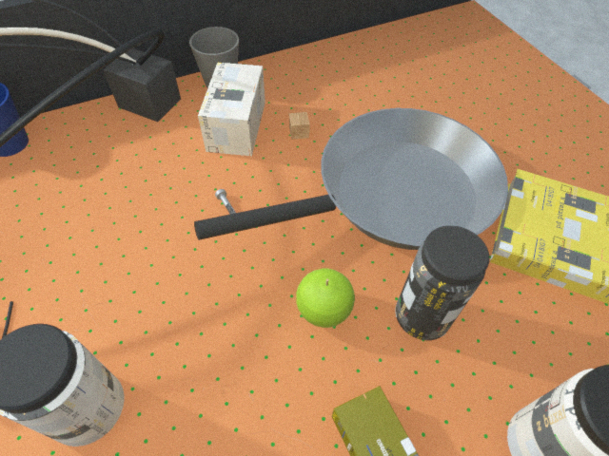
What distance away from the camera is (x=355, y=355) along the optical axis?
494 mm

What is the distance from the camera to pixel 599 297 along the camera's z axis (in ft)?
1.75

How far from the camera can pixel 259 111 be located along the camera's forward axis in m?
0.69

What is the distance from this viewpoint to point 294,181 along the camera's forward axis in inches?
25.08

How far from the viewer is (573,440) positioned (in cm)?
34.2

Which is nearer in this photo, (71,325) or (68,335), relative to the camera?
(68,335)

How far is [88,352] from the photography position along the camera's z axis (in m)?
0.40

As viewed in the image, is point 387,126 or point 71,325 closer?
point 71,325

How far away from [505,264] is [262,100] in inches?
16.46

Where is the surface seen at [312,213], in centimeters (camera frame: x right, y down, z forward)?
(1.0, -1.8, 55.6)

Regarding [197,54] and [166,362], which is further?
[197,54]

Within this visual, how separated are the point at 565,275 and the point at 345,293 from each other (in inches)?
10.37

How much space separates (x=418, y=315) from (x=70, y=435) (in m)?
0.34

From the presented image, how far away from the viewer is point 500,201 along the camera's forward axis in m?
0.57

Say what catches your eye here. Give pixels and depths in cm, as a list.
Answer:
- cup (214, 45): 73.9 cm

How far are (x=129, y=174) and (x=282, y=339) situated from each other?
326mm

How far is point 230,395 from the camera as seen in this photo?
0.47 m

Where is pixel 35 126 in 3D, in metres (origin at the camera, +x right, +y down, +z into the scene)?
(-0.407, -0.154, 0.693)
